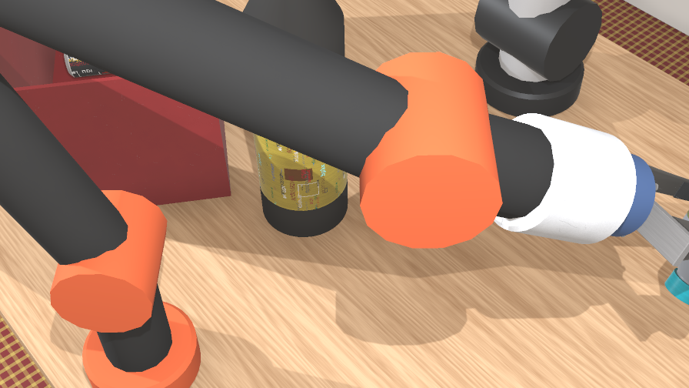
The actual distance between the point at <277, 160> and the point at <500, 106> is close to 307 millimetres.
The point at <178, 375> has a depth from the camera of 751 millimetres.
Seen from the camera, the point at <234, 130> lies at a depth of 999 millimetres.
